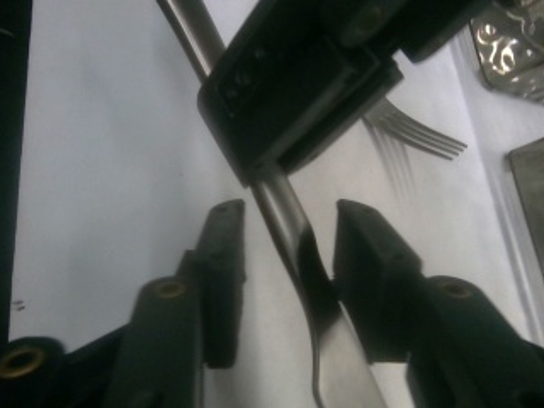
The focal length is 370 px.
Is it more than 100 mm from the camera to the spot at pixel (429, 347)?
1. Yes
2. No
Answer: 2. No
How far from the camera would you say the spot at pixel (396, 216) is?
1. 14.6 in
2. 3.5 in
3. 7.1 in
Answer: 3. 7.1 in
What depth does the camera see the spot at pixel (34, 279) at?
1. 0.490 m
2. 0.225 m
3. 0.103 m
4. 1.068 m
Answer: 3. 0.103 m
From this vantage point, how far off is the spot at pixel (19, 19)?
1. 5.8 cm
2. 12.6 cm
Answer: 2. 12.6 cm
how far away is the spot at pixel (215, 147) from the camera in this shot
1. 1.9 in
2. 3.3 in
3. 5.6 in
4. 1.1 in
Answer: 3. 5.6 in
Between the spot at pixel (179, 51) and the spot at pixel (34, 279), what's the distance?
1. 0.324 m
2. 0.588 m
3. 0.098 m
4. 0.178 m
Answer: 3. 0.098 m
